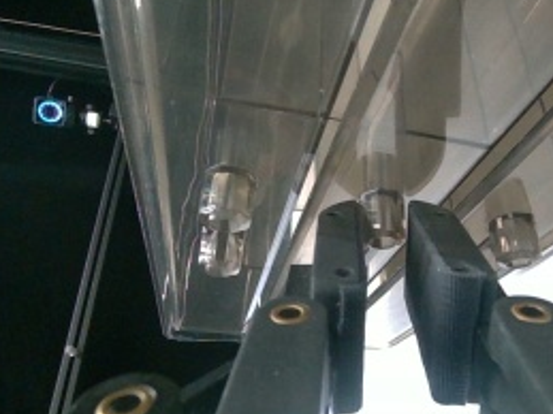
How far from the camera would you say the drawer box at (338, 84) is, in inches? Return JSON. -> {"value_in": 2.8}
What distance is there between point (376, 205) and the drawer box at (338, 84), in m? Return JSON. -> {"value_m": 0.026}
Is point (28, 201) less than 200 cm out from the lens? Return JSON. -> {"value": true}
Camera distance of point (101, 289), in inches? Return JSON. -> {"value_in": 46.1}
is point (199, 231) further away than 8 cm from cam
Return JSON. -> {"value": true}
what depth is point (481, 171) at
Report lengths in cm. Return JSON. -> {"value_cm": 7.9}
